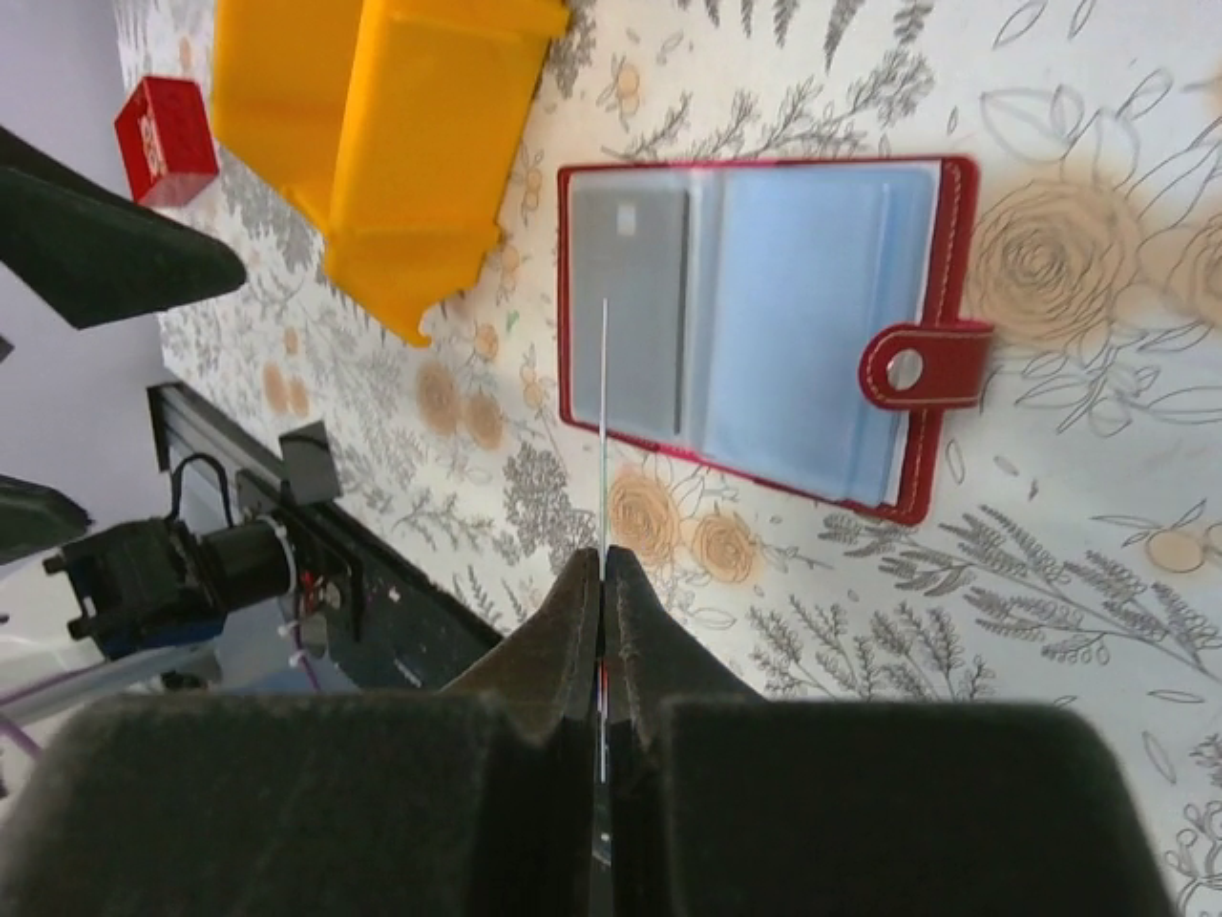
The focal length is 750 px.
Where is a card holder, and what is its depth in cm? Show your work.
Pixel: (778, 291)
Edge pixels: (775, 165), (775, 486)
Apparent size = 486 − 165 = 321 px
Real size ≈ 10.0 cm
Distance = focal length × real size / apparent size = 750 × 10.0 / 321 = 23.4 cm
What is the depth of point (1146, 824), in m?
0.200
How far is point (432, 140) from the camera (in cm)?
27.3
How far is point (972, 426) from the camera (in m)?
0.208
